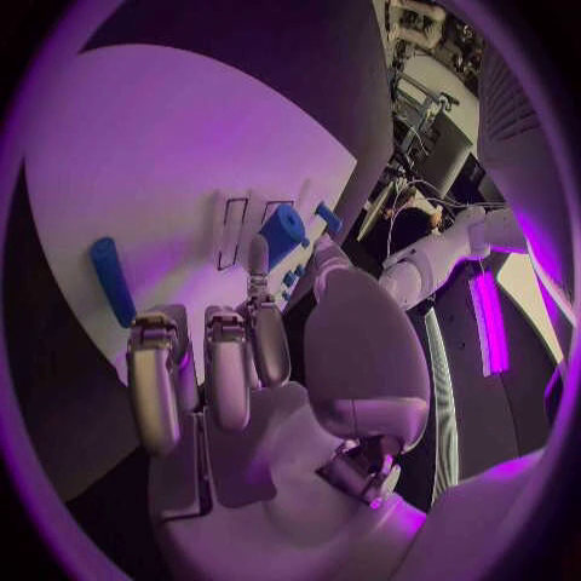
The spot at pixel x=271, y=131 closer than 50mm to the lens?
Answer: no
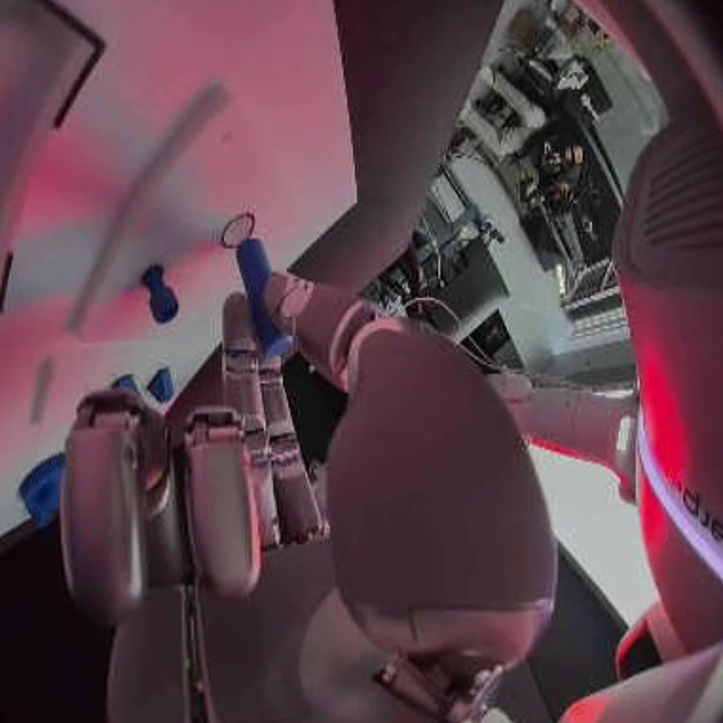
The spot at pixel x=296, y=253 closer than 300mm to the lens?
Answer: yes
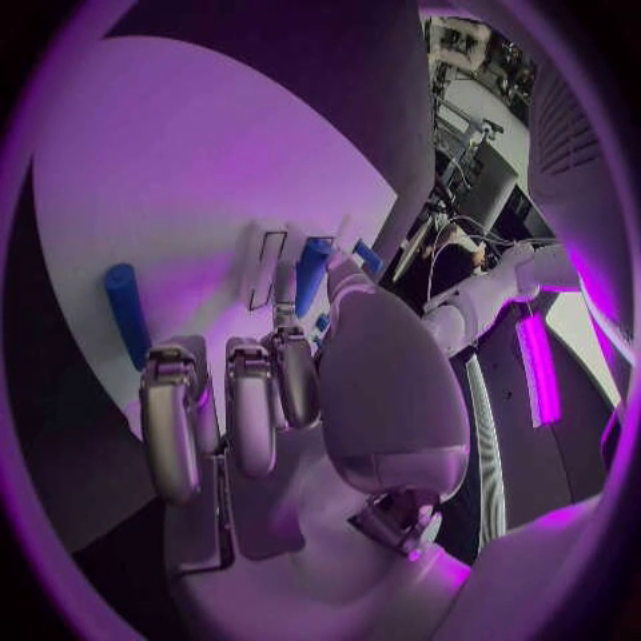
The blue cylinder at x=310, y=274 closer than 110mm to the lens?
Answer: no
